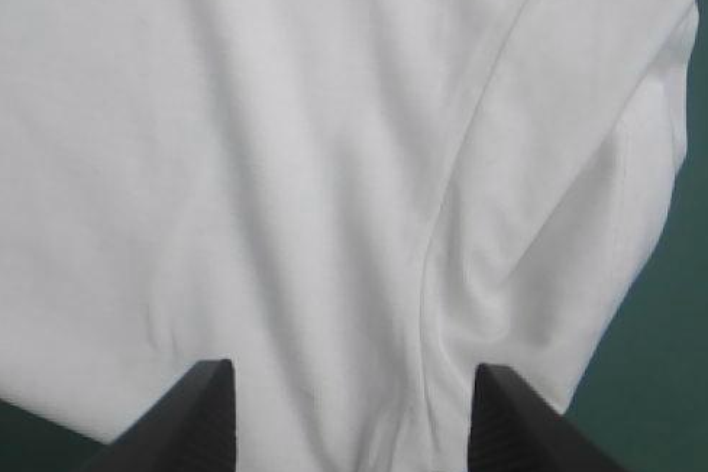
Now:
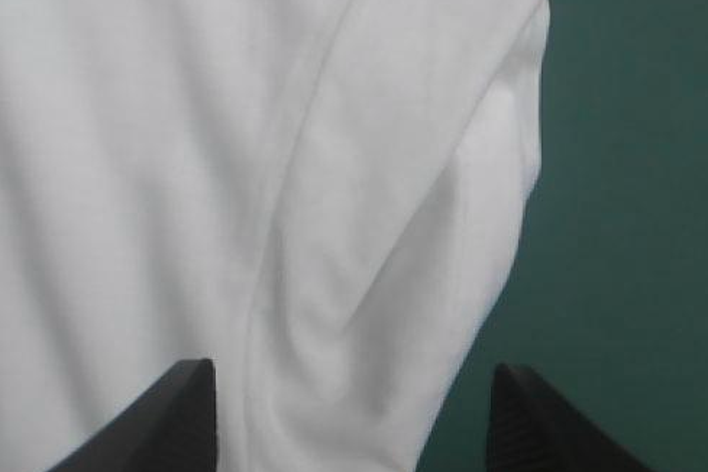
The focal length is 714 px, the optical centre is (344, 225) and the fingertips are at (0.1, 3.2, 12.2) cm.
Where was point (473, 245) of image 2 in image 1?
[629, 207]
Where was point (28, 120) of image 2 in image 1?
[249, 92]
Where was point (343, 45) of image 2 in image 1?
[519, 34]
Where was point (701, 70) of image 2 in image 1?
out of view
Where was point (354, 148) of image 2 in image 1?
[526, 118]
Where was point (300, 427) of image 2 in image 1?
[466, 356]
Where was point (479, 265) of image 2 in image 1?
[636, 223]
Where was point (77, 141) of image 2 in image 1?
[287, 110]
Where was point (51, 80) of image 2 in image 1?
[269, 60]
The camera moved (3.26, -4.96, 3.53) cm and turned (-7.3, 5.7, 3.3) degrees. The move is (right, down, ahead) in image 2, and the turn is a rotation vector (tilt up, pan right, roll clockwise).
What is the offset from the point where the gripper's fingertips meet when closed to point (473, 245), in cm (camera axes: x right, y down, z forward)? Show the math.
Match in image 1: (629, 207)
Lens distortion: small
Corrected for the turn = (629, 207) rotated by (7.3, -5.7, -3.3) degrees = (548, 103)
Shift in y = 103 - 245 = -142 px
Pixels from centre = 103 - 225 = -122 px
Depth = (focal length × move down - pixels from centre × move ahead) / shift = (714 × (-4.96) - (-122) × 3.53) / (-142) = (-3541.44 - (-430.66)) / (-142) = -3110.78 / (-142) = 21.9 cm
Right of the camera = (x - centre x) × depth / focal length = (473 - 344) × 21.9 / 714 = 4.0 cm
Down from the camera = (y - centre y) × depth / focal length = (245 - 225) × 21.9 / 714 = 0.6 cm
Offset = (right, down, depth) - fingertips = (4.0, 0.6, 21.9) - (0.1, 3.2, 12.2) = (3.9, -2.6, 9.7) cm
Is that point where the fingertips would close? no
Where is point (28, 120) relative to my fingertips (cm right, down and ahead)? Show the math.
Match in image 1: (249, 92)
Lens distortion: small
Corrected for the turn = (249, 92) rotated by (7.3, -5.7, -3.3) degrees = (160, 0)
Shift in x = 160 - 28 = 132 px
Pixels from centre = 160 - 344 = -184 px
Depth = (focal length × move right - pixels from centre × move ahead) / shift = (714 × 3.26 - (-184) × 3.53) / 132 = (2327.64 - (-649.52)) / 132 = 2977.16 / 132 = 22.6 cm
Right of the camera = (x - centre x) × depth / focal length = (28 - 344) × 22.6 / 714 = -10.0 cm
Down from the camera = (y - centre y) × depth / focal length = (120 - 225) × 22.6 / 714 = -3.3 cm
Offset = (right, down, depth) - fingertips = (-10.0, -3.3, 22.6) - (0.1, 3.2, 12.2) = (-10.1, -6.5, 10.4) cm
Is that point where the fingertips would close? no
